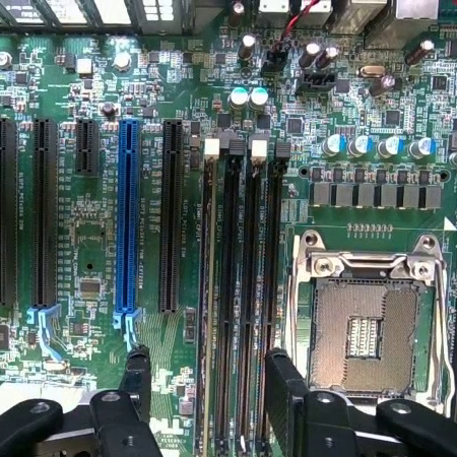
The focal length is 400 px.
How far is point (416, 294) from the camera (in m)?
0.191
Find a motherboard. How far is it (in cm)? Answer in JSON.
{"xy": [83, 254], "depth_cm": 19.8}
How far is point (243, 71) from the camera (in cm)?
19.0
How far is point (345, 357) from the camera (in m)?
0.194
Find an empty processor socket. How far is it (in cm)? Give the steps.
Pixel: (369, 335)
Opposite edges: (360, 393), (368, 280)
Apparent span = sqrt((368 - 360)^2 + (393 - 280)^2) = 113 px
Actual span ≈ 5.6 cm
Depth = focal length * actual span / apparent span = 400 * 5.6 / 113 = 19.8 cm
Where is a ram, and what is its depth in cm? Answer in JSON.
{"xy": [207, 295], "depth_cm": 19.5}
